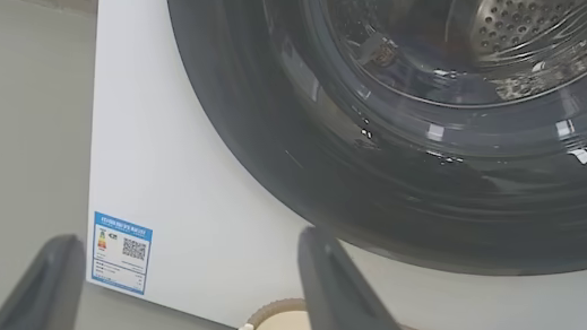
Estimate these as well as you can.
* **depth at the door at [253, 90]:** 42 centimeters
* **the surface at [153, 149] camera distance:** 49 centimeters
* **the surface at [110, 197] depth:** 53 centimeters
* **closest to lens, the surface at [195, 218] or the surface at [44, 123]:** The surface at [195, 218]
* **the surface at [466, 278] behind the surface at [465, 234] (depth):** 8 centimeters
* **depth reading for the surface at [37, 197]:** 71 centimeters
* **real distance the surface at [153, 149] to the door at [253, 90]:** 13 centimeters
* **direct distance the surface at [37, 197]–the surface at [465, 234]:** 54 centimeters
